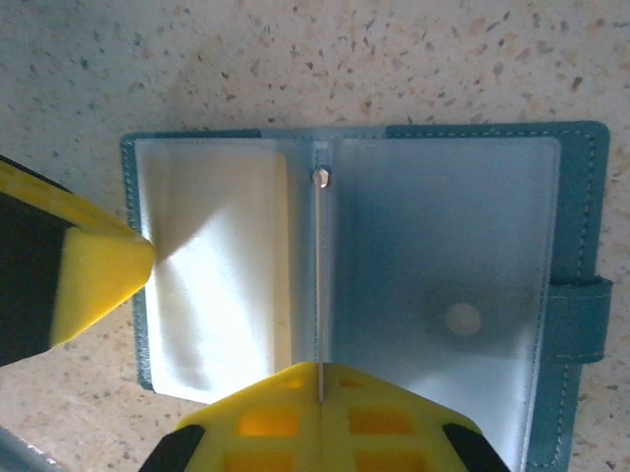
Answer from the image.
the surface at [183, 342] distance from viewpoint	0.14 meters.
the card holder at pixel [570, 197] observed depth	0.11 meters.
depth to the surface at [346, 385]	0.08 meters.
farther from viewpoint the surface at [473, 426] vs the surface at [505, 27]	The surface at [505, 27].
closest between the surface at [38, 132] and the surface at [554, 275]	The surface at [554, 275].
the surface at [104, 291] camera depth	0.11 meters.
the surface at [38, 132] → the card holder at pixel [570, 197] length	0.20 meters.
